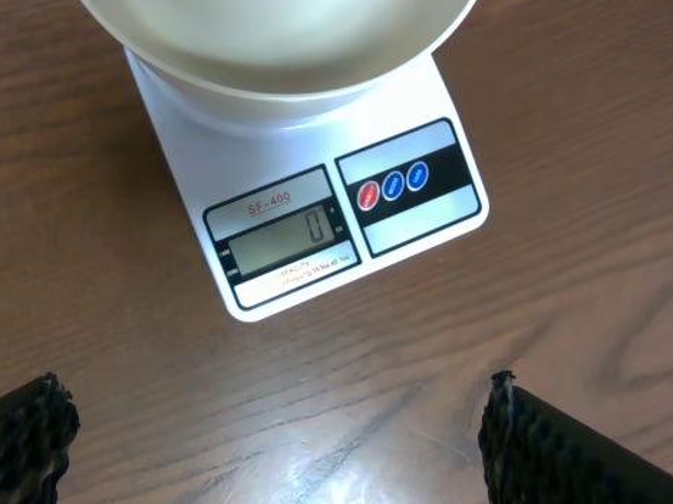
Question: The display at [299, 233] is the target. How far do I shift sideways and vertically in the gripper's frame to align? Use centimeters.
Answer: Right 0.9 centimeters and down 2.7 centimeters.

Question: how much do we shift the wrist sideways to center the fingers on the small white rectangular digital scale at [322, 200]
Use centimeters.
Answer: Right 2.1 centimeters.

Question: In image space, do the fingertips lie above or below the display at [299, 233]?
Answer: Below.

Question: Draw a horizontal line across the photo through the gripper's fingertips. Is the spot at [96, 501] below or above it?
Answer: Below.

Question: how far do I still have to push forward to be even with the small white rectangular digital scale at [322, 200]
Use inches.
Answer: ~6.1 inches.

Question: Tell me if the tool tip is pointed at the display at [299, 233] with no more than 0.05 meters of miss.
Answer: Yes.

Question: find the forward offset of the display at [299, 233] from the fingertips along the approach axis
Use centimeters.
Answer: ~14.6 centimeters.

